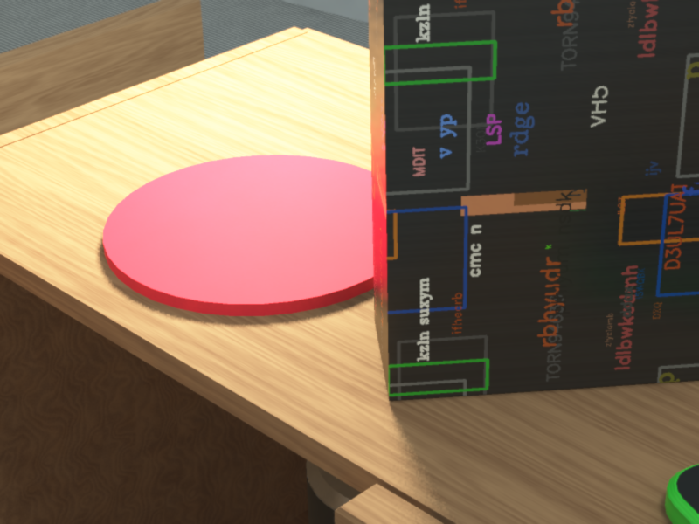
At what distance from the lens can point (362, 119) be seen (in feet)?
1.770

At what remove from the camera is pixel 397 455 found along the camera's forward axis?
36.7 cm

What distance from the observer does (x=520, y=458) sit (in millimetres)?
365

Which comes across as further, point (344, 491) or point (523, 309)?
point (344, 491)

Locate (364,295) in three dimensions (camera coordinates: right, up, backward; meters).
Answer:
(0.004, -0.010, -0.433)

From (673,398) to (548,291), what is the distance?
4.5 centimetres

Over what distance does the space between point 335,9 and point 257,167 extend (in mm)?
3509

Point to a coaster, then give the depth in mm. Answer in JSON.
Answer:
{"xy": [247, 236], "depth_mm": 458}

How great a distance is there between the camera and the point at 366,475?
36.3 cm

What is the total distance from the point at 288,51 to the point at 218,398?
0.232m

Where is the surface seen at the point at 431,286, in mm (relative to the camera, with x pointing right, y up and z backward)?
(20, -6, -370)

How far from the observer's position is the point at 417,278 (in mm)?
369

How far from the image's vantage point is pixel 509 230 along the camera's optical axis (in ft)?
1.196

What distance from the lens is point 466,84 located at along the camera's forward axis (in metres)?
0.345

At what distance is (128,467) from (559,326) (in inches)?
11.58

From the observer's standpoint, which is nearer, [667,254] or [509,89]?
[509,89]

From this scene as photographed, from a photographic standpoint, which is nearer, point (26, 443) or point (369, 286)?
point (369, 286)

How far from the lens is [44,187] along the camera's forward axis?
0.499m
